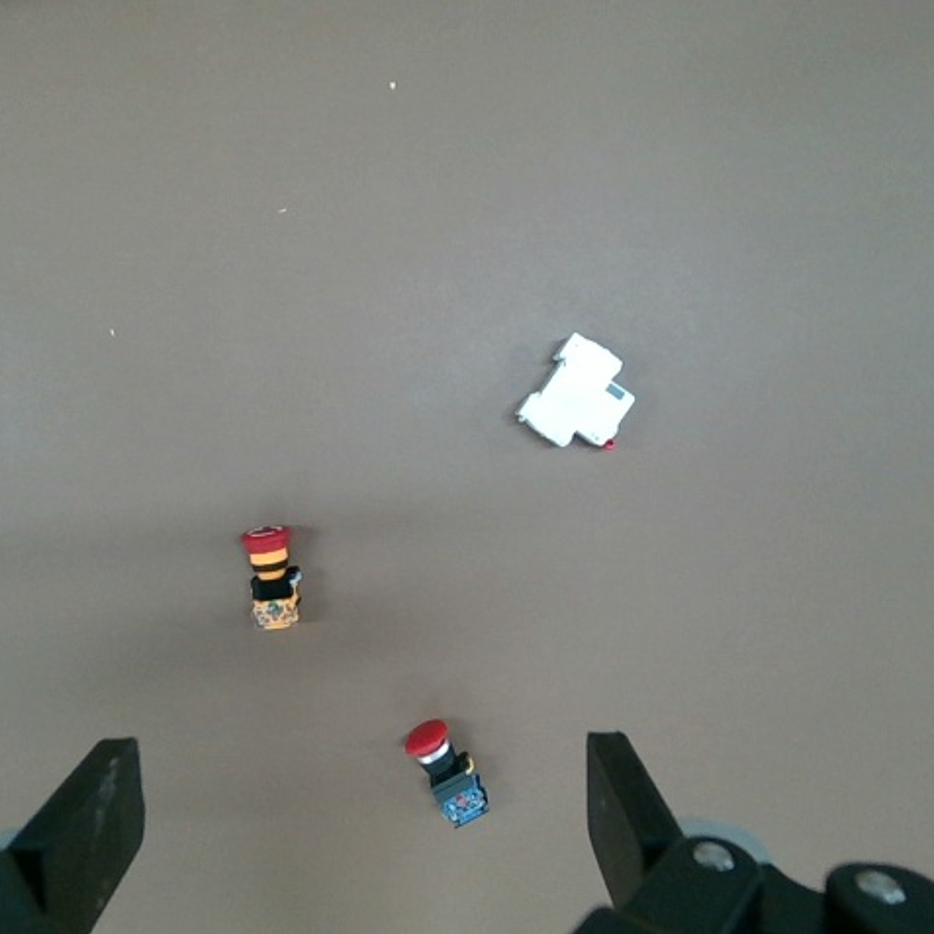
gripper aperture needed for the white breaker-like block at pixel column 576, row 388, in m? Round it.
Approximately 0.06m.
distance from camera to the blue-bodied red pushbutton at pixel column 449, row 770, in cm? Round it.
Approximately 60cm.
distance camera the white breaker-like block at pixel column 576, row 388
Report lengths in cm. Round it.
Approximately 56cm.
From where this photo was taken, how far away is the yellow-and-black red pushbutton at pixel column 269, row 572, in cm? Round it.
Approximately 59cm.
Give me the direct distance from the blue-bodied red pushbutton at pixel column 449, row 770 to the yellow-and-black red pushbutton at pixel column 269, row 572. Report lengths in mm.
Approximately 213mm.
